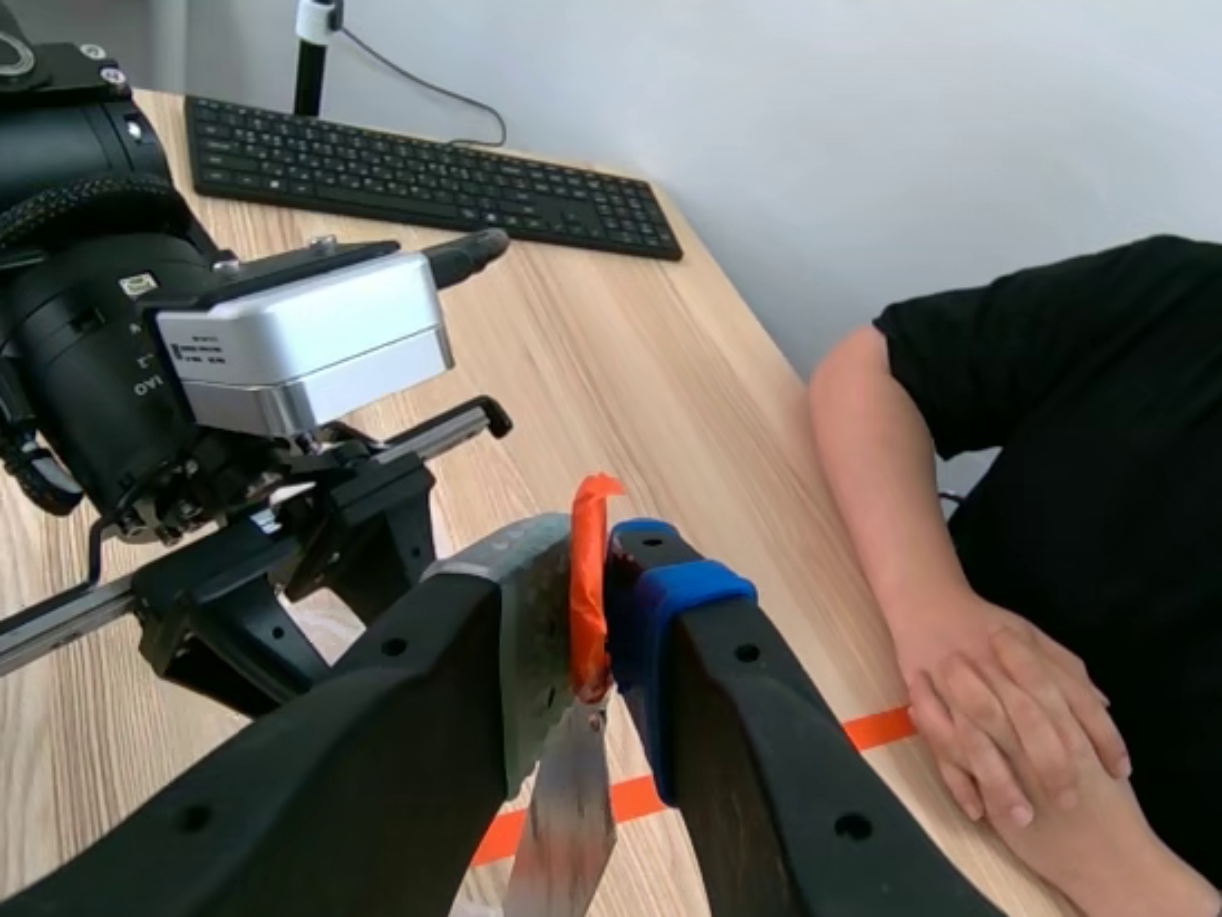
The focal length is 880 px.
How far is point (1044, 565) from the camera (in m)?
0.606
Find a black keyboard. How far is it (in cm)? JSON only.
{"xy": [253, 155], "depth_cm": 66.3}
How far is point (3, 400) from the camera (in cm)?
20.7
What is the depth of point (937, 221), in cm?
86.4
